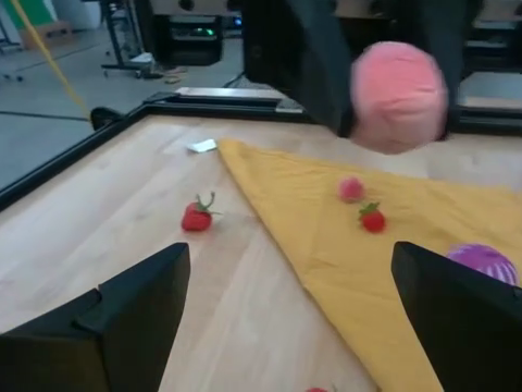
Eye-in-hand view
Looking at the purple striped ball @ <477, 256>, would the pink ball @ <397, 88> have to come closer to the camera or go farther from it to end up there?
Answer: farther
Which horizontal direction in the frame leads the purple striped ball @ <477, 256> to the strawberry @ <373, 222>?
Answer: left
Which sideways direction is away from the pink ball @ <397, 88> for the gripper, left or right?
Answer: left
